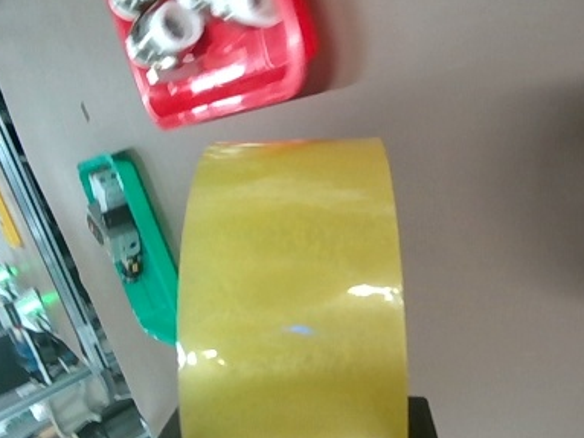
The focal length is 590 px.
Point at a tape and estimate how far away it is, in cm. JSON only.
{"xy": [292, 313], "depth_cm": 12.4}
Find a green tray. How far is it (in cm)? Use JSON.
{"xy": [156, 321], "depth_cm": 105.7}
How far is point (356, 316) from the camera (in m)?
0.124
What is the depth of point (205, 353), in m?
0.122
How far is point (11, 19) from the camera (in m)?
1.138
